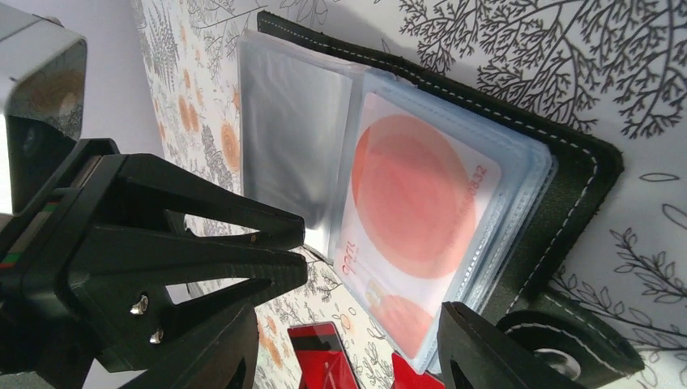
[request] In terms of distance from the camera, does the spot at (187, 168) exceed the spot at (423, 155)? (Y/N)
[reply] Y
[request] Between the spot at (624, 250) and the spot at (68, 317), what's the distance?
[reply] About 156 millimetres
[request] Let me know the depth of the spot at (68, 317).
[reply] About 108 millimetres
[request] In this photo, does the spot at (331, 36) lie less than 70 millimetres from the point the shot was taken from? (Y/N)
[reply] N
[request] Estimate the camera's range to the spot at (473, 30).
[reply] About 94 millimetres
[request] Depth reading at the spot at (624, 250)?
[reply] About 78 millimetres
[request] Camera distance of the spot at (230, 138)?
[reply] About 283 millimetres
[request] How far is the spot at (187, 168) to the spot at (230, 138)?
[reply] About 204 millimetres
